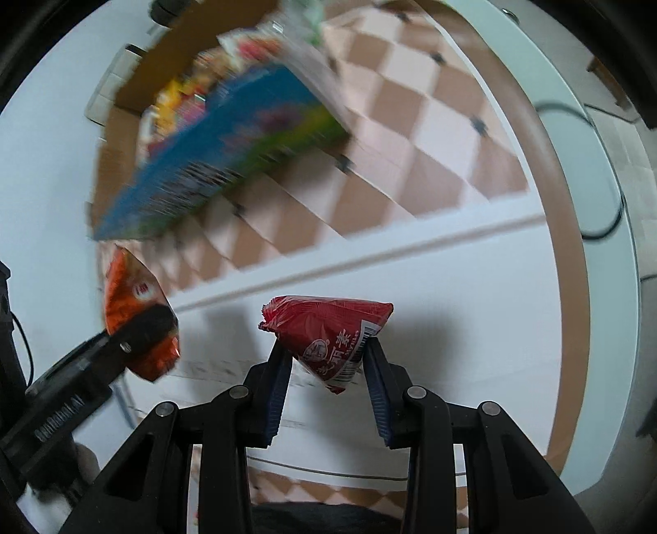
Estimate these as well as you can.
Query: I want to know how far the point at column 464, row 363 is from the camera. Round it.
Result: 18 cm
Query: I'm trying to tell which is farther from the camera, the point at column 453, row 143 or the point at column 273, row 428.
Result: the point at column 453, row 143
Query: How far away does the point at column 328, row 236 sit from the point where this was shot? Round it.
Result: 23 cm
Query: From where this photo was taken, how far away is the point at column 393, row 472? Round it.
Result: 22 cm
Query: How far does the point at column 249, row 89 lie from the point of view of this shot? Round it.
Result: 11 cm
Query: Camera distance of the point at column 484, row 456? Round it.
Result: 5 cm
